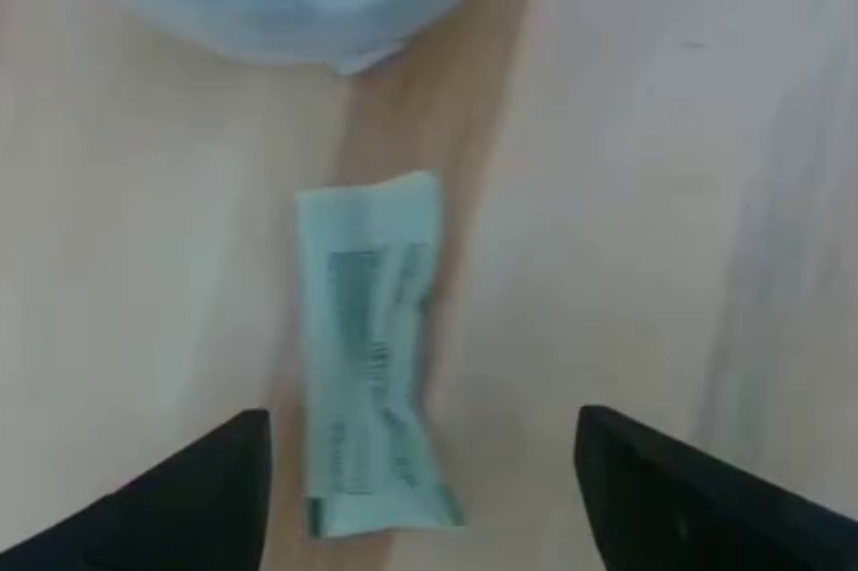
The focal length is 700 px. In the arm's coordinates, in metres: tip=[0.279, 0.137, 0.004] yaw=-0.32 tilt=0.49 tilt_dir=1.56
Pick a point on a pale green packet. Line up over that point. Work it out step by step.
Pale green packet: pixel (377, 490)
Where the gripper would land: (434, 438)
Error right in the image: about -0.010 m
Error up in the image: about -0.009 m
Image right, in the arm's axes = (cos(yaw), sin(yaw)) = (cos(-0.32), sin(-0.32)) = (0.949, -0.315)
Image up, in the arm's axes = (-sin(yaw), cos(yaw)) = (0.315, 0.949)
Move = error right * image right + error up * image up = -0.010 * (0.949, -0.315) + (-0.009) * (0.315, 0.949) = (-0.012, -0.005) m
Target = tip + move = (0.279, 0.137) + (-0.012, -0.005) = (0.267, 0.132) m
Distance to move = sqrt((-0.012)^2 + (-0.005)^2) = 0.013 m
Already lined up (within 0.02 m)? 0.013 < 0.02, so yes
